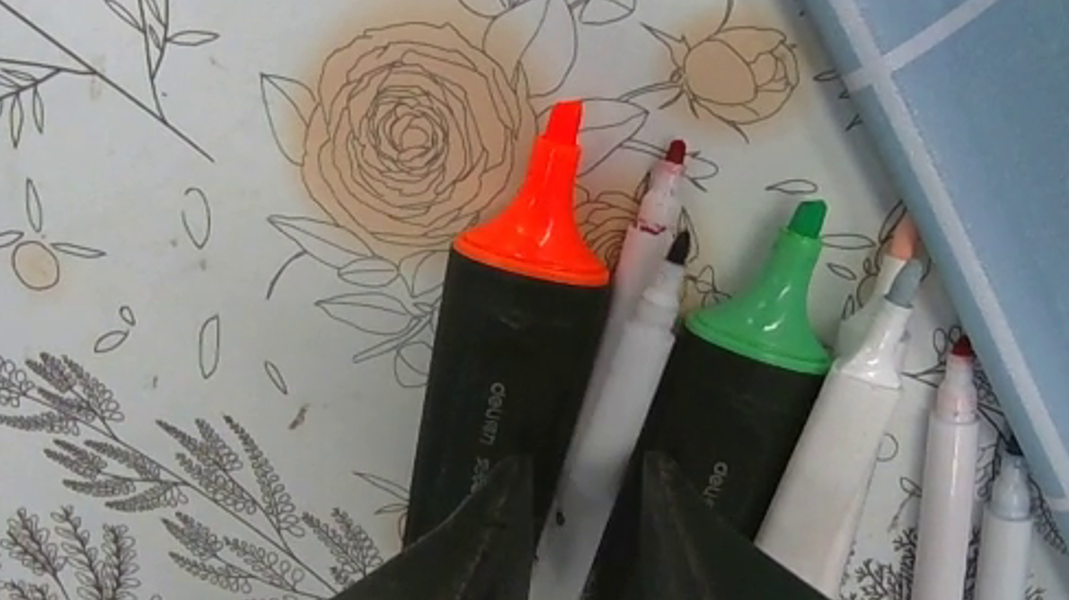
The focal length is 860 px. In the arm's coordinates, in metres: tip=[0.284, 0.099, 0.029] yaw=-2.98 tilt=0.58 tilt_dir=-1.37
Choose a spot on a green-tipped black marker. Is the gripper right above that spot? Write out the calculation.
Green-tipped black marker: at (748, 366)
Going straight down, the gripper lands at: (588, 457)
Offset right in the picture ≈ 0.027 m
Offset up in the picture ≈ 0.019 m
Picture right, in the arm's axes = (cos(yaw), sin(yaw)) = (cos(-2.98), sin(-2.98)) = (-0.987, -0.161)
Picture up, in the arm's axes = (-sin(yaw), cos(yaw)) = (0.161, -0.987)
Move = offset right × picture right + offset up × picture up = 0.027 × (-0.987, -0.161) + 0.019 × (0.161, -0.987) = (-0.024, -0.023) m
Target = tip + move = (0.284, 0.099) + (-0.024, -0.023) = (0.260, 0.076) m
Length of the move = √((-0.024)² + (-0.023)²) = 0.033 m
Lined up (within 0.02 m)? 0.033 ≥ 0.02, so no
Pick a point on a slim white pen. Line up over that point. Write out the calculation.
Slim white pen: at (621, 404)
Going straight down, the gripper lands at: (588, 457)
Offset right in the picture ≈ 0.006 m
Offset up in the picture ≈ 0.012 m
Picture right, in the arm's axes = (cos(yaw), sin(yaw)) = (cos(-2.98), sin(-2.98)) = (-0.987, -0.161)
Picture up, in the arm's axes = (-sin(yaw), cos(yaw)) = (0.161, -0.987)
Move = offset right × picture right + offset up × picture up = 0.006 × (-0.987, -0.161) + 0.012 × (0.161, -0.987) = (-0.004, -0.013) m
Target = tip + move = (0.284, 0.099) + (-0.004, -0.013) = (0.280, 0.086) m
Length of the move = √((-0.004)² + (-0.013)²) = 0.014 m
Lined up before the move (within 0.02 m)? 0.014 < 0.02, so yes
